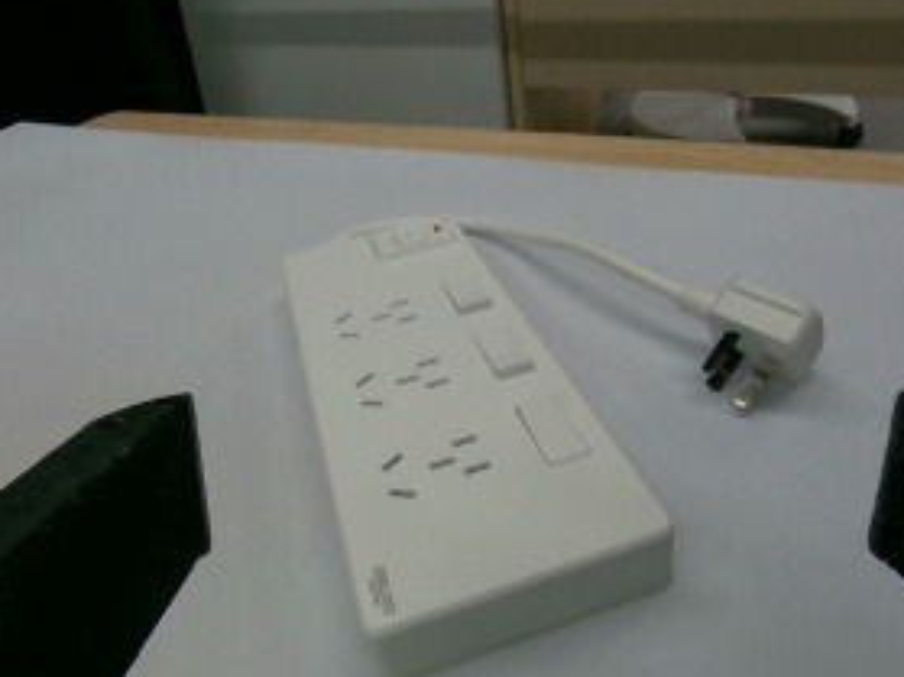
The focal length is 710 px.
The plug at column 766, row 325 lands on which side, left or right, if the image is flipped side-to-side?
Left
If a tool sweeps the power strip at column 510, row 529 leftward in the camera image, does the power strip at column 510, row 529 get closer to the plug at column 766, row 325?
No
